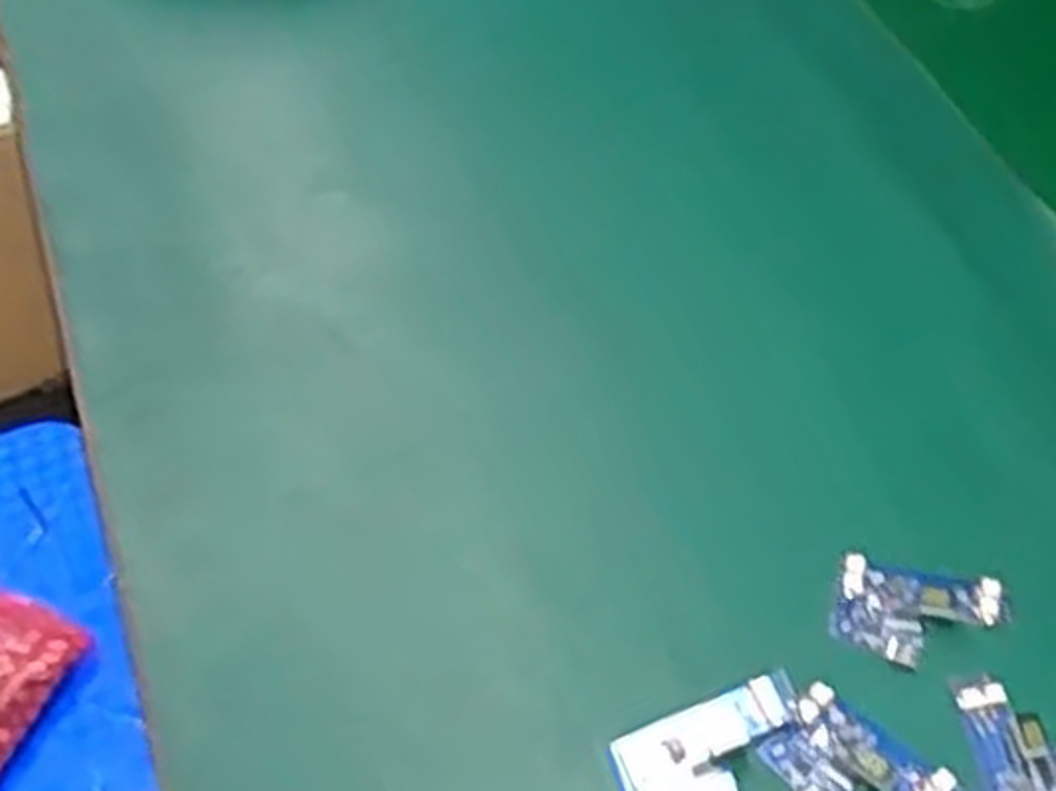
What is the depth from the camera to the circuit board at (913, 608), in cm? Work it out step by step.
Opposite edges: (834, 590), (1005, 621)
Physical span across the view ≈ 5.7 cm
Span in pixels = √((1005 − 834)² + (621 − 590)²) = 174 px
Focal length ≈ 1410 px
Distance from the camera = focal length × physical span ÷ span in pixels = 1410 × 5.7 ÷ 174 = 46.2 cm
